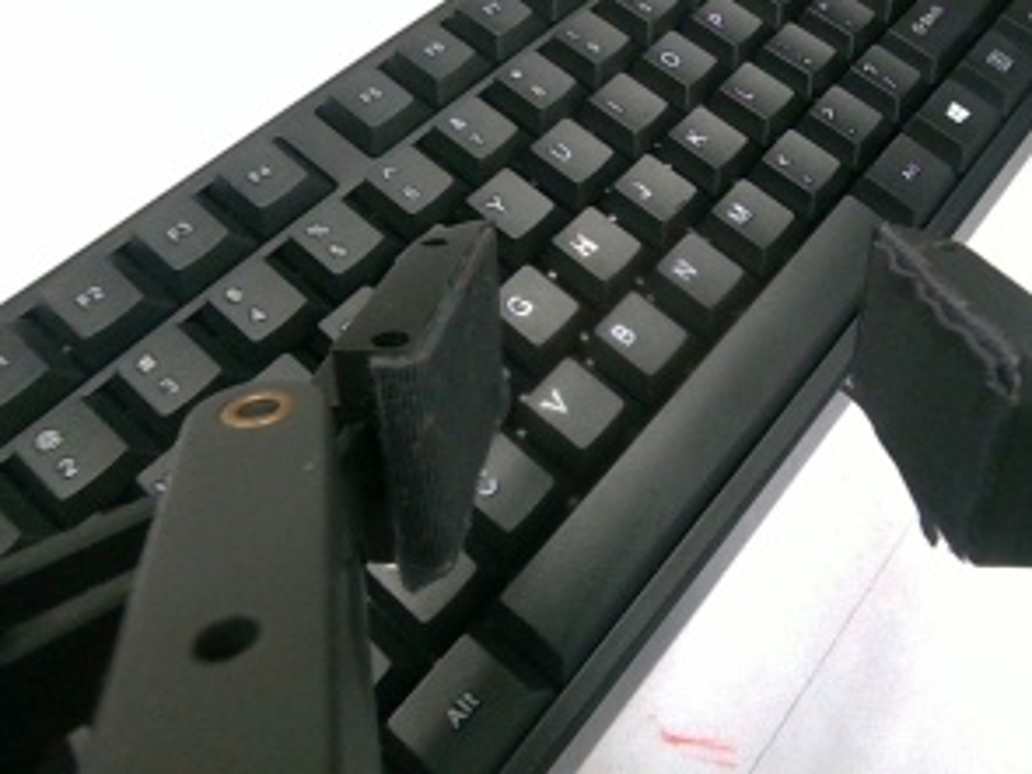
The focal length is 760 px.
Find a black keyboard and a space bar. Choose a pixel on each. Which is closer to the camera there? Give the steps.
Black keyboard: at (676, 99), depth: about 17.4 cm
Space bar: at (571, 593), depth: about 12.3 cm
Compare the depths: 12.3 < 17.4
Answer: space bar
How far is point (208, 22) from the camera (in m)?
0.199
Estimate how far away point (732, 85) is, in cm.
17.3
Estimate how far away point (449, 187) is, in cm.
15.4
